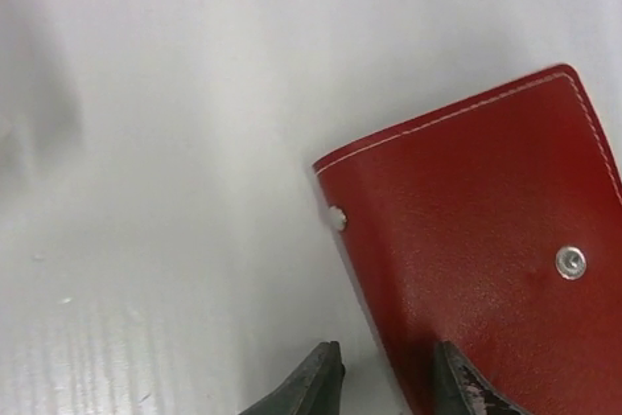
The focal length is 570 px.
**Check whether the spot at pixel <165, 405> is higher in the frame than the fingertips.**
no

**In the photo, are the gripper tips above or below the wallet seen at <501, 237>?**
below

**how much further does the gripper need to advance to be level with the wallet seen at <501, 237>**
~0.023 meters

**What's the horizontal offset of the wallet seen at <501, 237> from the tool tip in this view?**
right: 0.030 meters

